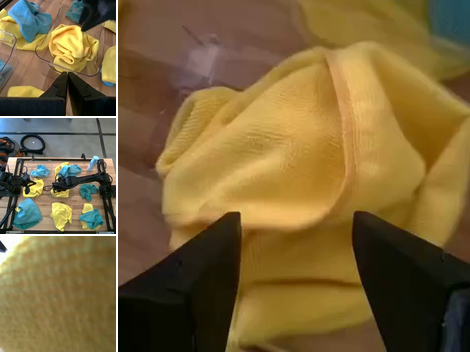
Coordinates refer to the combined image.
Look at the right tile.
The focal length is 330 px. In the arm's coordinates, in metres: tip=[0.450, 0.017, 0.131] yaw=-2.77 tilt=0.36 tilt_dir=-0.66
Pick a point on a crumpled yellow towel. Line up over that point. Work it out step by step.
Crumpled yellow towel: pixel (315, 159)
Where the gripper would land: (309, 207)
Error right in the image: about 0.002 m
Error up in the image: about 0.021 m
Image right, in the arm's axes = (cos(yaw), sin(yaw)) = (cos(-2.77), sin(-2.77)) = (-0.932, -0.363)
Image up, in the arm's axes = (-sin(yaw), cos(yaw)) = (0.363, -0.932)
Move = error right * image right + error up * image up = 0.002 * (-0.932, -0.363) + 0.021 * (0.363, -0.932) = (0.006, -0.020) m
Target = tip + move = (0.450, 0.017) + (0.006, -0.020) = (0.456, -0.003) m
Distance to move = sqrt(0.006^2 + (-0.020)^2) = 0.021 m
Already lined up (within 0.02 m)? 0.021 >= 0.02, so no
